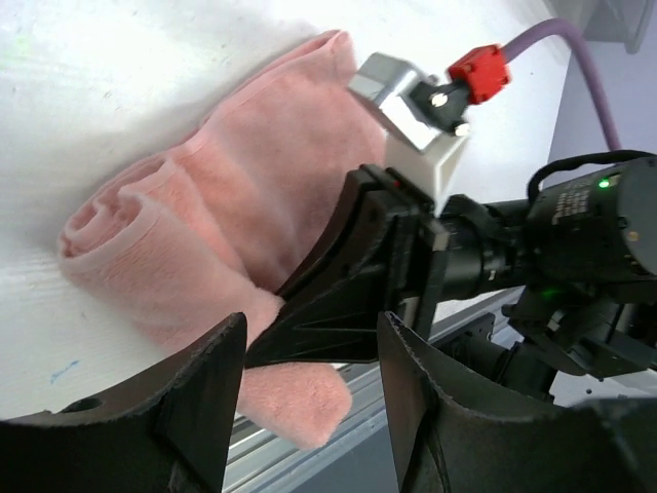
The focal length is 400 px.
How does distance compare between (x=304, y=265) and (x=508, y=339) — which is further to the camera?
(x=508, y=339)

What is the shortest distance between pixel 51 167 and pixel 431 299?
0.20 metres

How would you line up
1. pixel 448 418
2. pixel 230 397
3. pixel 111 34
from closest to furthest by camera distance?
1. pixel 448 418
2. pixel 230 397
3. pixel 111 34

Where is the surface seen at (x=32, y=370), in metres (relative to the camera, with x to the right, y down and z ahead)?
(-0.159, 0.063, 0.207)

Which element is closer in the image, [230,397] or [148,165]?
[230,397]

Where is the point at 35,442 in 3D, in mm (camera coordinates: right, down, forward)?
(-33, 21, 43)

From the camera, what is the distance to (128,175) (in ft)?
0.65

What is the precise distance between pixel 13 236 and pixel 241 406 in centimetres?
14.1

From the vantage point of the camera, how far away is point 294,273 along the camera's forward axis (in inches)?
9.12

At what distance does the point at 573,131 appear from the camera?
2.226 feet

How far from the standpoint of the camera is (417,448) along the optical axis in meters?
0.09

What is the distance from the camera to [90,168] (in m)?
0.20

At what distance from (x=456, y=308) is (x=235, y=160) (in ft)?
1.37

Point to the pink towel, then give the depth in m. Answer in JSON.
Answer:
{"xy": [195, 205], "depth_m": 0.211}

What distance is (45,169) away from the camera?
0.19 m

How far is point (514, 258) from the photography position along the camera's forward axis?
0.23 meters

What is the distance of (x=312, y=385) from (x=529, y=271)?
0.14 m

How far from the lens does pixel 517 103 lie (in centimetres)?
52.8
